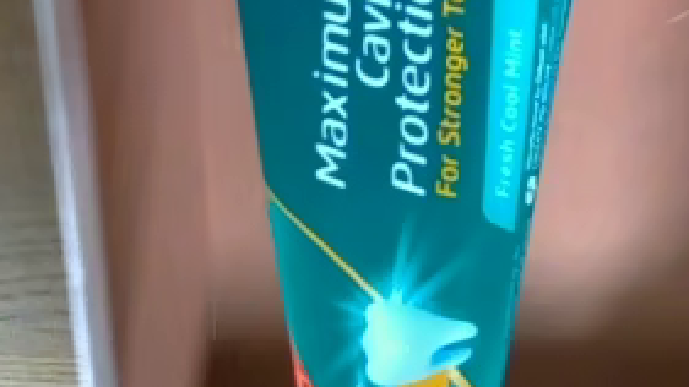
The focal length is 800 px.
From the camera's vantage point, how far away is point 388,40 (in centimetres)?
7.2

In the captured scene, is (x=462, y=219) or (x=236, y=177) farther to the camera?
(x=236, y=177)

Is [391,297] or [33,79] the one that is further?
[33,79]

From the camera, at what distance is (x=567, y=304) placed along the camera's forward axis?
0.761ft

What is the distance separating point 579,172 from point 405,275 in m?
0.163

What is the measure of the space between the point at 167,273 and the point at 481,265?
134 mm

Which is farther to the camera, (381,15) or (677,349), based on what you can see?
(677,349)

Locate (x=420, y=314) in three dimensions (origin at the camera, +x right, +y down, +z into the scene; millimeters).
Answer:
(7, 11, 73)

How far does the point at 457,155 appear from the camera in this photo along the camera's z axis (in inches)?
2.83

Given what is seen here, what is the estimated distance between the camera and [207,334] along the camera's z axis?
23.3 centimetres

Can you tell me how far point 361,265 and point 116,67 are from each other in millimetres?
99

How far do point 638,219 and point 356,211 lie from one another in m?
0.173

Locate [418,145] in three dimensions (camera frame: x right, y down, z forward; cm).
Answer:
(0.7, -0.4, 7.2)

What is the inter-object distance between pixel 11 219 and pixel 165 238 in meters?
0.072

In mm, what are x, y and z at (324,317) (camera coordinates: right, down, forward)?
(-2, 12, 76)

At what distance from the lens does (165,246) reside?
0.192m

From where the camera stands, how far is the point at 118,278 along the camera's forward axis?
0.508ft

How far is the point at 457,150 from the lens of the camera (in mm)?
72

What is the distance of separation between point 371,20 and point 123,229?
0.101 meters

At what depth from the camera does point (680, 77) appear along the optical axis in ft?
0.709

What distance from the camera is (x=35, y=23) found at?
0.746ft
